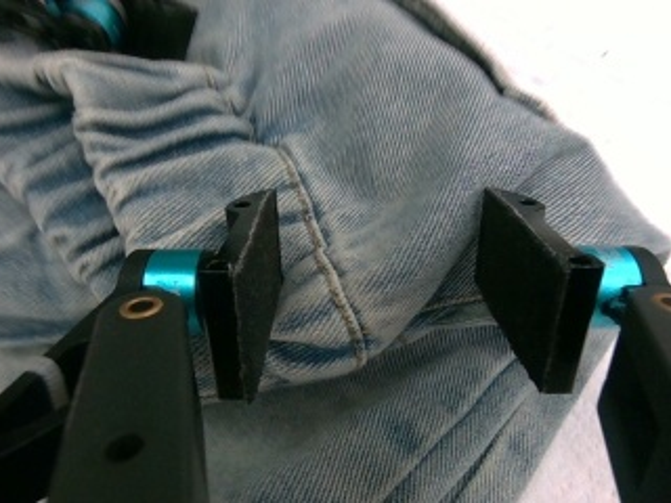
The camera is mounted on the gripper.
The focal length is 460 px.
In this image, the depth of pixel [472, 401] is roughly 10 centimeters.
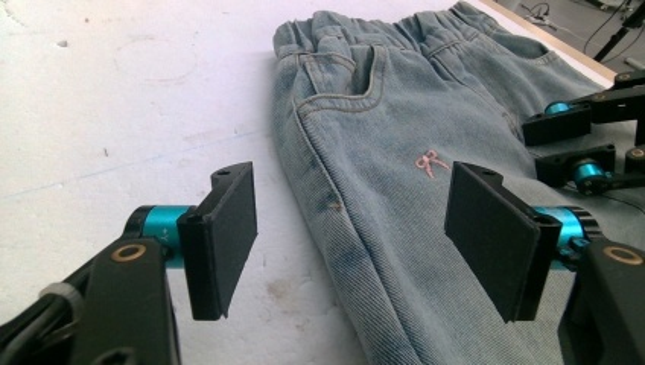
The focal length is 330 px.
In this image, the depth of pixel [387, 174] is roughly 17 centimeters.
